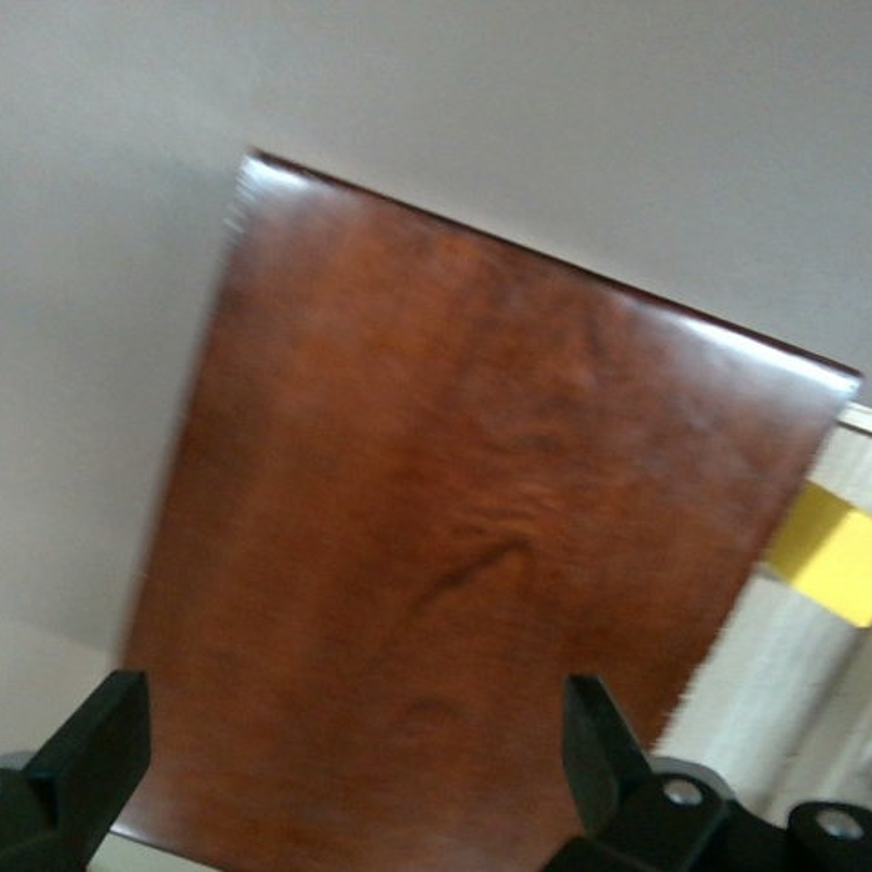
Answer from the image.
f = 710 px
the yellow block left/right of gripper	right
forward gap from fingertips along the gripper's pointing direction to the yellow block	18.1 cm
